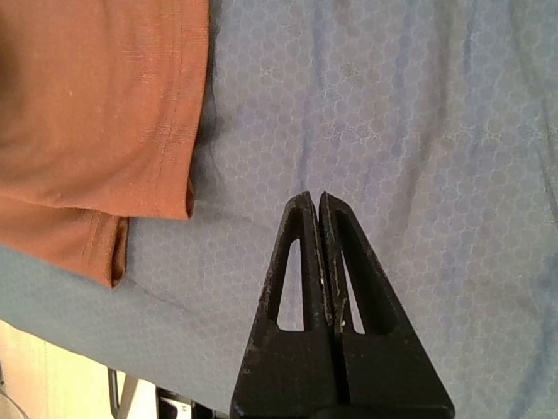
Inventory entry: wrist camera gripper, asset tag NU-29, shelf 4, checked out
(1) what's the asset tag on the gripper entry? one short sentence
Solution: The asset tag is NU-29.
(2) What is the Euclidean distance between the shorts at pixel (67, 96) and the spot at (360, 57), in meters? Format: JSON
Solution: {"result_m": 0.182}
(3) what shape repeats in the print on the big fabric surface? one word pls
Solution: Hexagons
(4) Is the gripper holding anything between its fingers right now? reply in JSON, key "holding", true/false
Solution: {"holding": false}
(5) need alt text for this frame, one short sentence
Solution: A black two-finger gripper points over a patterned grey-blue cloth with a folded orange fabric item at the upper left.
